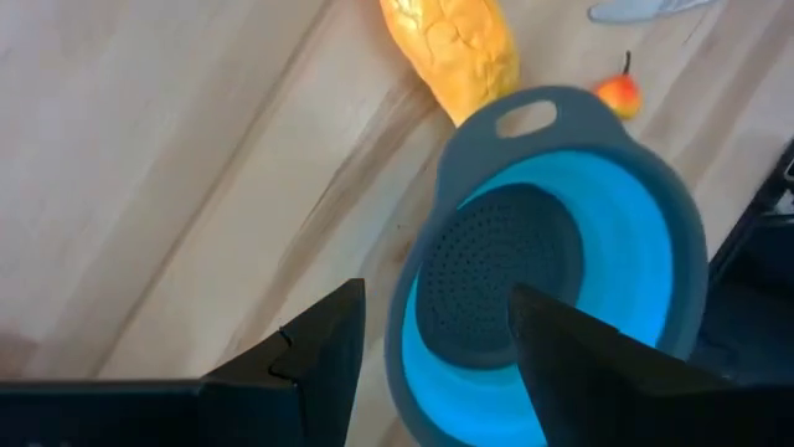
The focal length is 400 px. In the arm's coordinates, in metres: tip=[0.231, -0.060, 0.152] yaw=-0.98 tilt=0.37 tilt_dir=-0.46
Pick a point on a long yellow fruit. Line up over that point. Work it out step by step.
Long yellow fruit: at (450, 32)
Going straight down, the gripper lands at: (340, 218)
Error right in the picture ≈ 0.048 m
Error up in the picture ≈ 0.098 m
Picture right, in the arm's axes = (cos(yaw), sin(yaw)) = (cos(-0.98), sin(-0.98)) = (0.557, -0.830)
Picture up, in the arm's axes = (-sin(yaw), cos(yaw)) = (0.830, 0.557)
Move = error right × picture right + error up × picture up = 0.048 × (0.557, -0.830) + 0.098 × (0.830, 0.557) = (0.108, 0.015) m
Target = tip + move = (0.231, -0.060) + (0.108, 0.015) = (0.339, -0.045) m
Length of the move = √(0.108² + 0.015²) = 0.109 m
Lined up before moving (within 0.02 m)? 0.109 ≥ 0.02, so no
